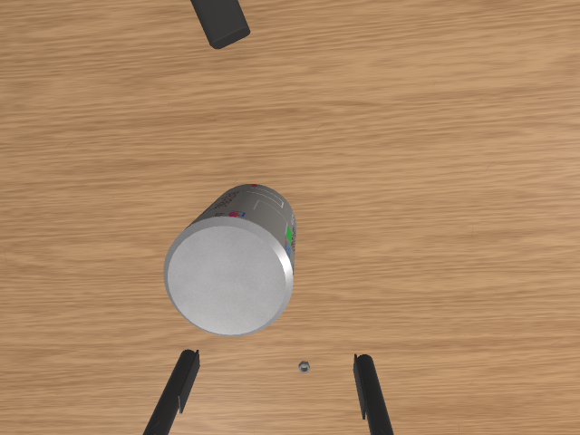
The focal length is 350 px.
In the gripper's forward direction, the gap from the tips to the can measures 1.6 inches.
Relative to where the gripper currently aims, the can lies 1.0 inches to the left and 1.1 inches up.
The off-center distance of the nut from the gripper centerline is 0.6 inches to the right.
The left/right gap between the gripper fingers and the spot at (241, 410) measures 1.8 inches to the left.
